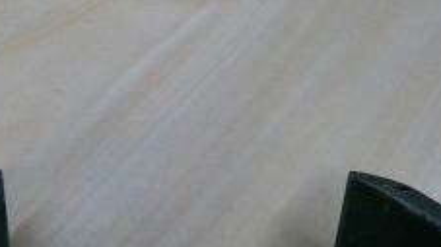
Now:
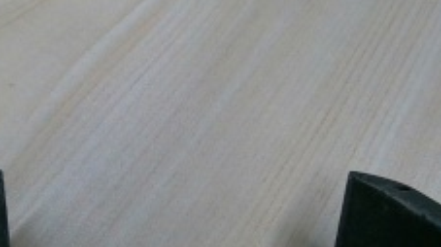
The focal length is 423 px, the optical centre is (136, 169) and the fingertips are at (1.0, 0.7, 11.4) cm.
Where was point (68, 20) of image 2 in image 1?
[119, 28]
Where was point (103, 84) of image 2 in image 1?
[151, 97]
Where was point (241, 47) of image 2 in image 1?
[295, 69]
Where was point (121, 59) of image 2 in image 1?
[170, 72]
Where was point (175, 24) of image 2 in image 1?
[228, 40]
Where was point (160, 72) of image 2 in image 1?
[209, 89]
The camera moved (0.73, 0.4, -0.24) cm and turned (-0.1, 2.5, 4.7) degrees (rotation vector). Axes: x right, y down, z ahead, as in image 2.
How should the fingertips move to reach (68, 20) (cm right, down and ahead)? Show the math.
Same point in image 1: (119, 28)
Lens distortion: small
With the camera's turn undone = (119, 28) rotated by (0.1, -2.5, -4.7) degrees = (89, 29)
Shift in x = 89 - 68 = 21 px
Pixels from centre = 89 - 136 = -47 px
Depth = (focal length * move right - pixels from centre * move ahead) / shift = (423 * 0.73 - (-47) * (-0.24)) / 21 = (308.79 - 11.28) / 21 = 297.51 / 21 = 14.2 cm
Right of the camera = (x - centre x) * depth / focal length = (68 - 136) * 14.2 / 423 = -2.3 cm
Down from the camera = (y - centre y) * depth / focal length = (20 - 169) * 14.2 / 423 = -5.0 cm
Offset = (right, down, depth) - fingertips = (-2.3, -5.0, 14.2) - (1.0, 0.7, 11.4) = (-3.3, -5.7, 2.8) cm
Between the fingers? no
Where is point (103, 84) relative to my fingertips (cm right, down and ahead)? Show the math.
Same point in image 1: (151, 97)
Lens distortion: small
With the camera's turn undone = (151, 97) rotated by (0.1, -2.5, -4.7) degrees = (127, 96)
Shift in x = 127 - 103 = 24 px
Pixels from centre = 127 - 136 = -9 px
Depth = (focal length * move right - pixels from centre * move ahead) / shift = (423 * 0.73 - (-9) * (-0.24)) / 24 = (308.79 - 2.16) / 24 = 306.63 / 24 = 12.8 cm
Right of the camera = (x - centre x) * depth / focal length = (103 - 136) * 12.8 / 423 = -1.0 cm
Down from the camera = (y - centre y) * depth / focal length = (84 - 169) * 12.8 / 423 = -2.6 cm
Offset = (right, down, depth) - fingertips = (-1.0, -2.6, 12.8) - (1.0, 0.7, 11.4) = (-2.0, -3.3, 1.4) cm
Between the fingers? no
